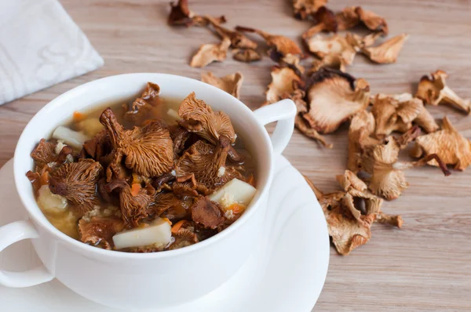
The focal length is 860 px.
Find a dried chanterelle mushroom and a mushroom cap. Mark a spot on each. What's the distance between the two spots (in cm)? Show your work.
Dried chanterelle mushroom: at (352, 212), depth ≈ 45.3 cm
Mushroom cap: at (141, 146), depth ≈ 37.2 cm
Offset across the image ≈ 10.8 cm
Depth offset = 45.3 - 37.2 = 8.1 cm
Total distance = √(offset across the image² + depth offset²) = √(10.8² + 8.1²) = 13.5 cm
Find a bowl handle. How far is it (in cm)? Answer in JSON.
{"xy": [283, 122], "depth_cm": 41.4}
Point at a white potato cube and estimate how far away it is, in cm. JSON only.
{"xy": [144, 235], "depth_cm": 35.7}
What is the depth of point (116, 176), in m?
0.368
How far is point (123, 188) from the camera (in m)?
0.361
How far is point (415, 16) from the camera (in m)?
0.619
